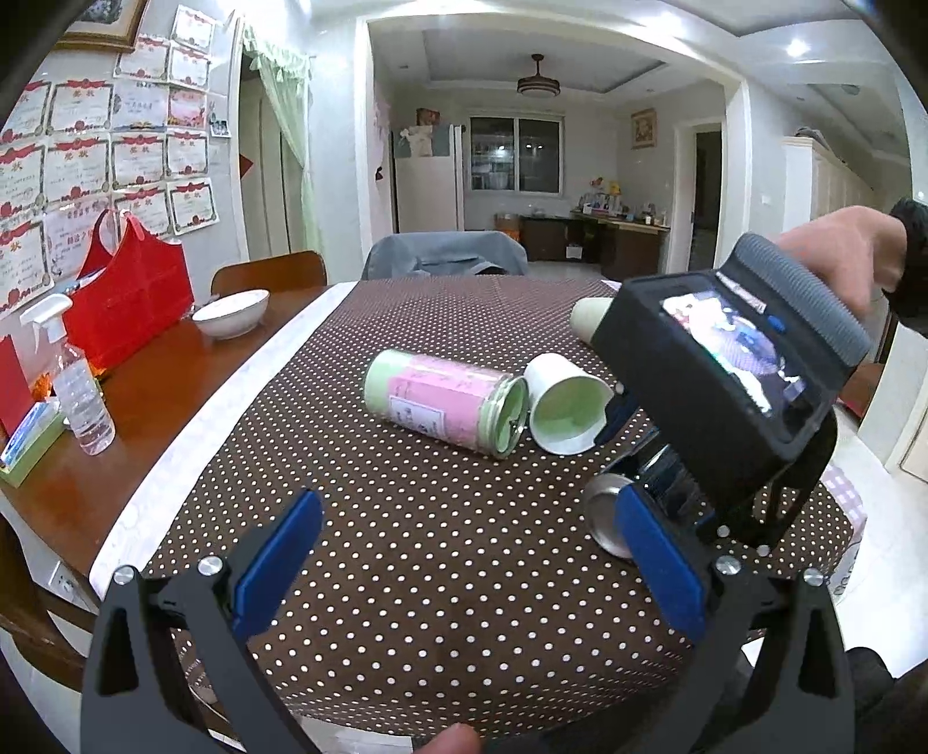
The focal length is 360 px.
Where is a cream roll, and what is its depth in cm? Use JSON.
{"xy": [589, 316], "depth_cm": 45.0}
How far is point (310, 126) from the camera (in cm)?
178.1
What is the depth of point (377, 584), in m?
0.190
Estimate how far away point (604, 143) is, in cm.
407.0
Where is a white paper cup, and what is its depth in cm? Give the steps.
Pixel: (566, 406)
Edges: (539, 446), (580, 368)
Span in pixels = √((580 - 539)² + (446 - 368)²) = 88 px
Real span ≈ 7.3 cm
Depth = focal length · real span / span in pixels = 360 · 7.3 / 88 = 29.9 cm
